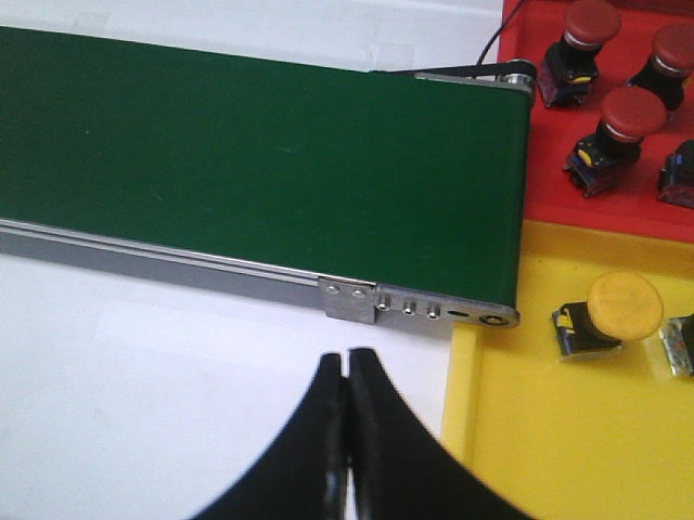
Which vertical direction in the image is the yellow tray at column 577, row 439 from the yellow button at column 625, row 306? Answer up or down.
down
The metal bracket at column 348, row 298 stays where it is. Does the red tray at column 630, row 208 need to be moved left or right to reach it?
left
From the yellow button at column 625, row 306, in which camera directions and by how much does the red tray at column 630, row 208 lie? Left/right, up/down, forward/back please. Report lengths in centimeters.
5.9 centimeters right, 5.9 centimeters up, 10.4 centimeters forward
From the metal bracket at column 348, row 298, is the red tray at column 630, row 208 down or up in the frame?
up
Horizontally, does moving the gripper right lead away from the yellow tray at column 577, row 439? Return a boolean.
false
